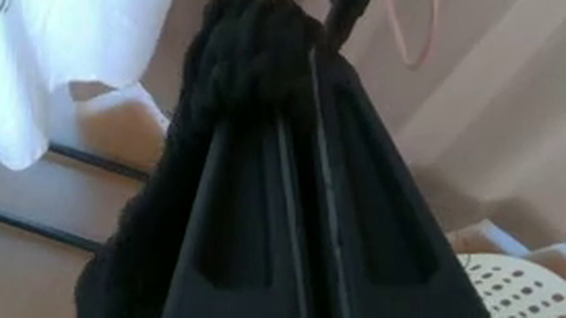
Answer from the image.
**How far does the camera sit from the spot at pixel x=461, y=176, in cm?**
130.2 centimetres

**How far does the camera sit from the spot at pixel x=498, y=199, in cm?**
134.3 centimetres

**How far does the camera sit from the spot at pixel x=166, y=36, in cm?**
117.9 centimetres

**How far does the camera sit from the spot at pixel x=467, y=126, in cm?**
113.7 centimetres

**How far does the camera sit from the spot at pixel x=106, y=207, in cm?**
130.2 centimetres

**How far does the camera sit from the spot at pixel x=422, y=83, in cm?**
106.4 centimetres

